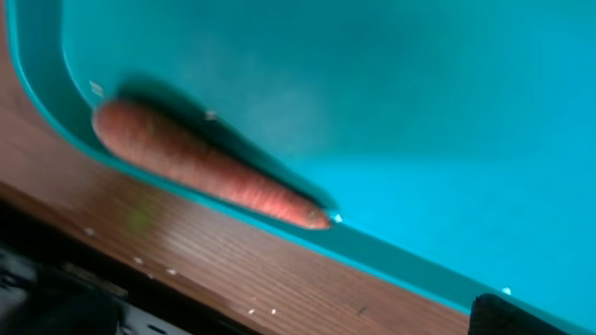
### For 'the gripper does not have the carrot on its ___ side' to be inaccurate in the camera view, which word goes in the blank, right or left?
left

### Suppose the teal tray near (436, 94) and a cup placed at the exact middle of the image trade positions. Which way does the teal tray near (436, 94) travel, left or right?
left

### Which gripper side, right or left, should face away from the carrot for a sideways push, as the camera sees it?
right

